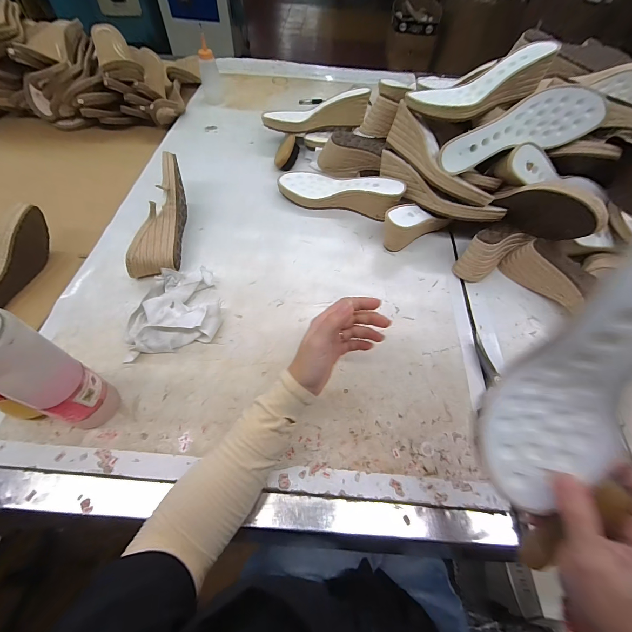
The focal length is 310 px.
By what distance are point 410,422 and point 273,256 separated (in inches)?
13.62

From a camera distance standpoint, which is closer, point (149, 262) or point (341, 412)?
point (341, 412)

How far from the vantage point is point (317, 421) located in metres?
0.397

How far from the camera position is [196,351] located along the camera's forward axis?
1.439 ft

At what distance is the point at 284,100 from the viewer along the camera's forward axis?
0.872 metres

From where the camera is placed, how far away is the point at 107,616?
188 mm

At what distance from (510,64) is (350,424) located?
63.2cm

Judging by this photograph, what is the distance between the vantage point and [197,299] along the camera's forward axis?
485mm

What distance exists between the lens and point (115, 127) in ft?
2.758

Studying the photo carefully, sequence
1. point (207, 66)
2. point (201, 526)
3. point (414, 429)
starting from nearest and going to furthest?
point (201, 526) → point (414, 429) → point (207, 66)

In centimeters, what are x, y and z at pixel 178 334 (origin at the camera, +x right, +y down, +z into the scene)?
(-19.7, 2.7, 44.2)

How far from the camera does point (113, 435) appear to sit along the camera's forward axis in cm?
37.8

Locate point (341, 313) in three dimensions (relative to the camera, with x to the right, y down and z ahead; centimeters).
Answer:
(2.5, -0.2, 30.1)

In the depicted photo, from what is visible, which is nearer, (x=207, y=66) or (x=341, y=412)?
(x=341, y=412)

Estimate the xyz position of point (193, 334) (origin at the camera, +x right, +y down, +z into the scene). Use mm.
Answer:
(-178, 26, 447)

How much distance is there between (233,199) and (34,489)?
538 mm

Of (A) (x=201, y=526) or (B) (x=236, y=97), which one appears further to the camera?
(B) (x=236, y=97)

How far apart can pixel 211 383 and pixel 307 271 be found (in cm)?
23.8

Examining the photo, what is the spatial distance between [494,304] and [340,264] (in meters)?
0.265

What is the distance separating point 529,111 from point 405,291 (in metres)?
0.345

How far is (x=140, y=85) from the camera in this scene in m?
0.744

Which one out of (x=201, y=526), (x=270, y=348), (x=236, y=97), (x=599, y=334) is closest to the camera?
(x=599, y=334)

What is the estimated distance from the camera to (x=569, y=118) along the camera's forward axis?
1.596ft
